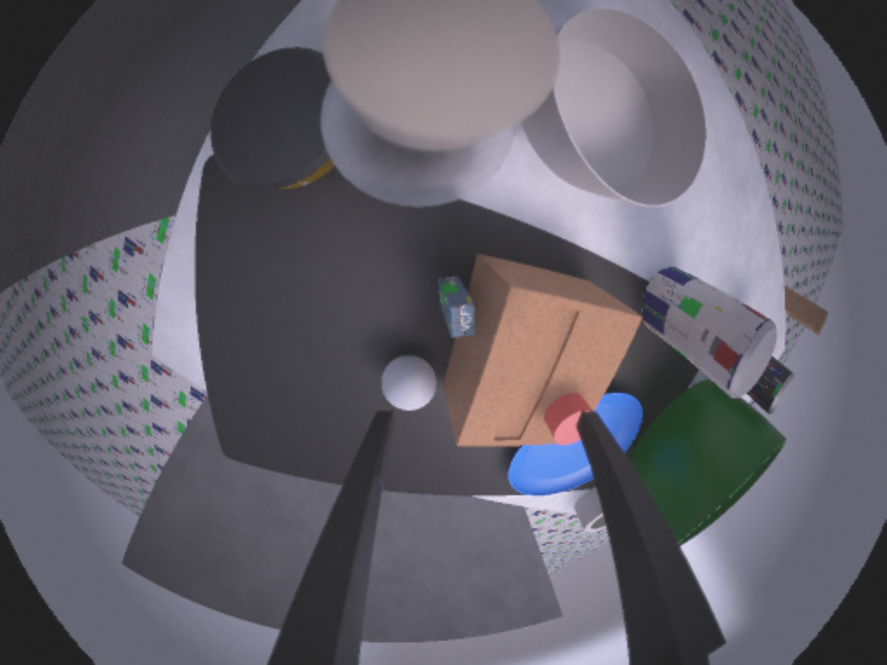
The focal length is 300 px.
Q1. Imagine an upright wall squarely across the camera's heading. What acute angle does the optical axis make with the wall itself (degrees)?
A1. 29

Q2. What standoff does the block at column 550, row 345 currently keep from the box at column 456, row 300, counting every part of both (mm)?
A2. 5

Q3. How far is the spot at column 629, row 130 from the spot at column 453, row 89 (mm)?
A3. 230

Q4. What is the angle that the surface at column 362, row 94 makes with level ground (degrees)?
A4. 1

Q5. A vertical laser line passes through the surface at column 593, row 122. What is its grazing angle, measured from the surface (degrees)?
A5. 90

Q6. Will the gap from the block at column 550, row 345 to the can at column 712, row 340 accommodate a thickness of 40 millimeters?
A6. yes

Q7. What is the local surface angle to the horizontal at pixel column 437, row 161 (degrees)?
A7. 66

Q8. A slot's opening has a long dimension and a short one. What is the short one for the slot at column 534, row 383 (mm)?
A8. 20

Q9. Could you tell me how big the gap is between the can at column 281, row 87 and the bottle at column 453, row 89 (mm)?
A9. 8

